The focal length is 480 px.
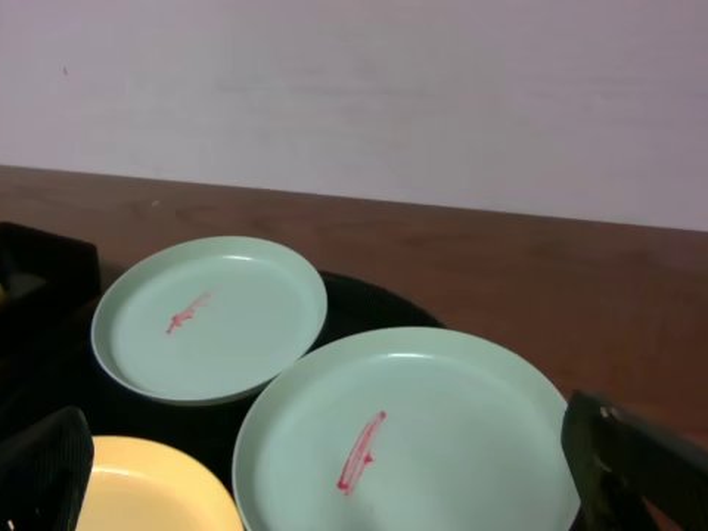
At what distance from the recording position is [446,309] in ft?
1.418

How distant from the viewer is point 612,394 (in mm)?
344

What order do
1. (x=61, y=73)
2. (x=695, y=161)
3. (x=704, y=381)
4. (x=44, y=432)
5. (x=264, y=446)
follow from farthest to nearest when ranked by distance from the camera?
(x=61, y=73), (x=695, y=161), (x=704, y=381), (x=264, y=446), (x=44, y=432)

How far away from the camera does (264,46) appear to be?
1.921 ft

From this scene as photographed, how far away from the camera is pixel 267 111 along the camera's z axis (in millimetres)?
626

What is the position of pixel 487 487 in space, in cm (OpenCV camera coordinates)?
(7.2, 12.1, 26.7)

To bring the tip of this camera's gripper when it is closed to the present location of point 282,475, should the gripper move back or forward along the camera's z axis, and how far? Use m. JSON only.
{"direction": "forward", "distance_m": 0.176}

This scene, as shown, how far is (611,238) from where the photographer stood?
54.8cm

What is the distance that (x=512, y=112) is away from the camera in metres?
0.550

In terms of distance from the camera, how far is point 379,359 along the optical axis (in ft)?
1.120

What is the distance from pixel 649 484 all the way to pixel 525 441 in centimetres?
23.0

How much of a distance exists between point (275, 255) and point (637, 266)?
358 mm

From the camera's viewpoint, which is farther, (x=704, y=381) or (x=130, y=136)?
(x=130, y=136)

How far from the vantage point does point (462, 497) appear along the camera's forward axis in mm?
262

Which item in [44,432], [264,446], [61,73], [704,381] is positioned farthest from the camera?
[61,73]

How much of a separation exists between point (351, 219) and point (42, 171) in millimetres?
577

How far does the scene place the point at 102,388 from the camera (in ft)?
1.104

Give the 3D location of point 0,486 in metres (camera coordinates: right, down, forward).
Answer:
(-0.052, 0.033, 0.066)

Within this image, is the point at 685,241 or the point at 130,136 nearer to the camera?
the point at 685,241

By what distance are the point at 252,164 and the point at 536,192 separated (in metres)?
0.373

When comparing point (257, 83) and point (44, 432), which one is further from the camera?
point (257, 83)

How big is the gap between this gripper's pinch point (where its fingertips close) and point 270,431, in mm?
214

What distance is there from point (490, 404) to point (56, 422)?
0.275 metres

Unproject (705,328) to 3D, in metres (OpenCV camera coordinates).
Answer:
(0.284, 0.051, 0.411)

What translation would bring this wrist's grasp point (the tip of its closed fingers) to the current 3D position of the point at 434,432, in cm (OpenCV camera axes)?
(5.7, 6.7, 20.1)

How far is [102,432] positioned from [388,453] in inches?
7.37

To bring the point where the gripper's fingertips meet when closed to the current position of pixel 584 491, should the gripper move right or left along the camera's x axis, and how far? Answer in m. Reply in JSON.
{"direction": "right", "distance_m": 0.051}
